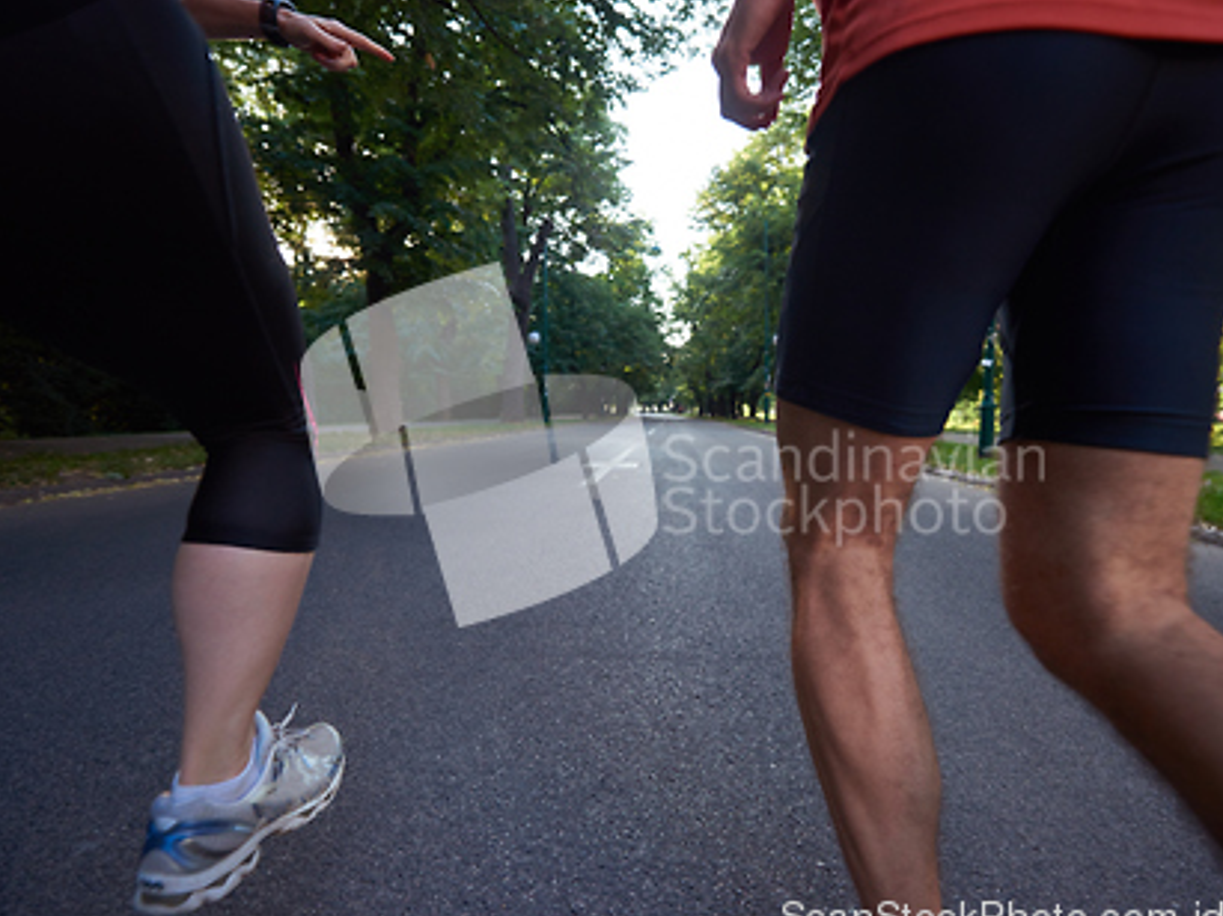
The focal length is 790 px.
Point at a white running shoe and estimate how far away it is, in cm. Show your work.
Position in the image: (236, 828)
Endpoints: (135, 905), (337, 736)
Apparent size = √((337 − 135)² + (905 − 736)²) = 263 px
Physical size ≈ 26.3 cm
Depth = focal length × physical size / apparent size = 790 × 26.3 / 263 = 79.0 cm
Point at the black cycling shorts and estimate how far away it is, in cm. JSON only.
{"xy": [1034, 230], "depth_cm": 56.6}
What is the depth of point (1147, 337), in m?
0.580
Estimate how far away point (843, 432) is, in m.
0.612
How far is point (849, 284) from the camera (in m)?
0.606
